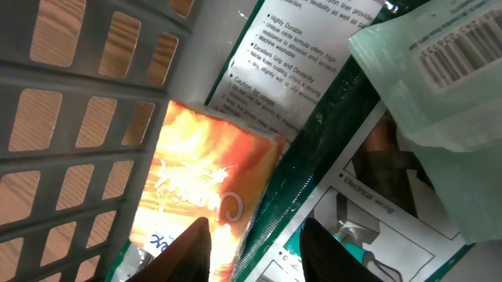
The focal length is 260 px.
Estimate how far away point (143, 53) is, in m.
0.116
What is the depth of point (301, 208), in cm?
11.9
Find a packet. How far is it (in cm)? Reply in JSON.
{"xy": [216, 153], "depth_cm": 10.4}
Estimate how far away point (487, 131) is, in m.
0.080
